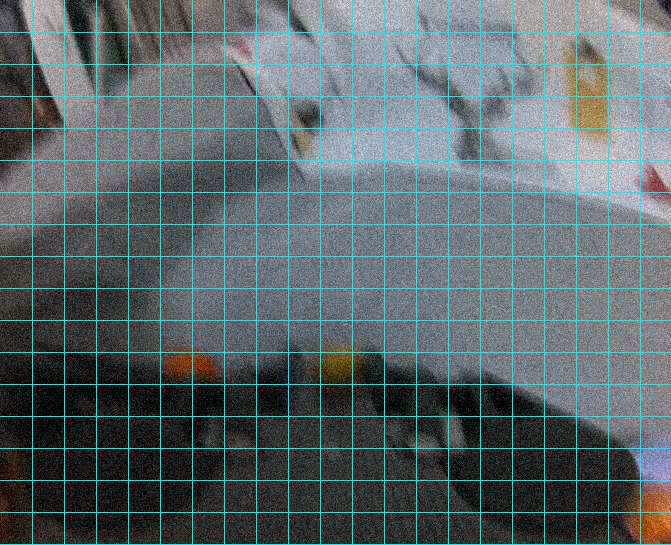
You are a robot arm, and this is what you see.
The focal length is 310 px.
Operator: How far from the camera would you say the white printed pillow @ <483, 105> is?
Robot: about 30.4 cm
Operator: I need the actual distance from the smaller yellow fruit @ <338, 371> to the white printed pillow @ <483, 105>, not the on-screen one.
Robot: about 34.6 cm
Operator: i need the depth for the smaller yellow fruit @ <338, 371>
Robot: about 16.3 cm
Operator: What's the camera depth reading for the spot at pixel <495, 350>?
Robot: about 16.6 cm
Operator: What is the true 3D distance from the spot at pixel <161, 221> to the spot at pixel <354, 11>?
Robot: about 34.0 cm
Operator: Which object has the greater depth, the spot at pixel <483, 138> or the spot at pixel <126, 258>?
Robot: the spot at pixel <483, 138>
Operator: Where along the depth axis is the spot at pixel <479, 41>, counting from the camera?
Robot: about 26.4 cm
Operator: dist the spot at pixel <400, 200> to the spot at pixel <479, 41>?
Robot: about 24.6 cm
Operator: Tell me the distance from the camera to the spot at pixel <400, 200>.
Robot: about 27.2 cm
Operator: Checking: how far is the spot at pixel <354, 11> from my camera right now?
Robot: about 28.4 cm
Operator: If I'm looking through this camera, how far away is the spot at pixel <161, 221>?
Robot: about 21.3 cm
